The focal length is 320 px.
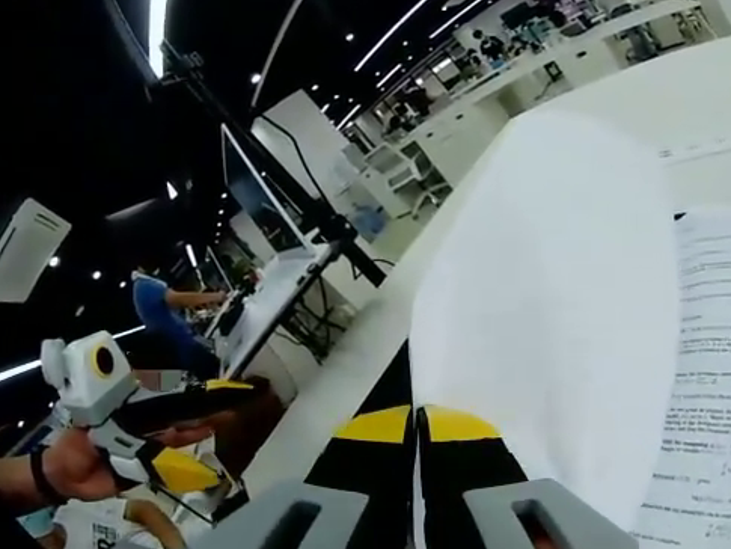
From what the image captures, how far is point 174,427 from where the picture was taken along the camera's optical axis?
0.24 meters

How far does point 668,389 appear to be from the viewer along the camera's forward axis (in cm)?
10.8

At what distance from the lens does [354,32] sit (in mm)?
3906

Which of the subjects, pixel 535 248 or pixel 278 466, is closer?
pixel 535 248

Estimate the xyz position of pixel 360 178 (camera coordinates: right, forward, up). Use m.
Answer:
(-0.069, 3.611, 1.113)

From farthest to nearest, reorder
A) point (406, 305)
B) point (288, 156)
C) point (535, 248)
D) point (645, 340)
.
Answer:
point (288, 156) > point (406, 305) > point (535, 248) > point (645, 340)

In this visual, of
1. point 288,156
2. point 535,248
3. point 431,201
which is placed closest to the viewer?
point 535,248

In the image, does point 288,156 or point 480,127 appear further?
point 288,156

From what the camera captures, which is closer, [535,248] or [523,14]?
[535,248]

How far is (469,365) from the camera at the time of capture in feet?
0.88

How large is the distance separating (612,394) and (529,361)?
0.08 m

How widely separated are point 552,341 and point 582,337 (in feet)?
0.09

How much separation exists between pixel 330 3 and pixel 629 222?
14.527ft

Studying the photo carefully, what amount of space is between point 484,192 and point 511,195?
3.82 inches

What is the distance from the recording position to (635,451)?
0.10 metres

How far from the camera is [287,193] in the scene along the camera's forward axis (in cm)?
59.1

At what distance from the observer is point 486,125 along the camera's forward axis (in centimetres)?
215.7

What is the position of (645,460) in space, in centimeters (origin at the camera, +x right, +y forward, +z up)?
(13.8, 9.3, -9.8)

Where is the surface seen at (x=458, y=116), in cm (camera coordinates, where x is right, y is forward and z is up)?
(72.7, 229.3, 129.0)

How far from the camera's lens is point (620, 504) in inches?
3.45

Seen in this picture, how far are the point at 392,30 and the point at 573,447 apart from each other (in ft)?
19.04

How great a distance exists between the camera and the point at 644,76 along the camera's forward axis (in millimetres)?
398

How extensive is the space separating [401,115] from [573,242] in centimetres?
518.0
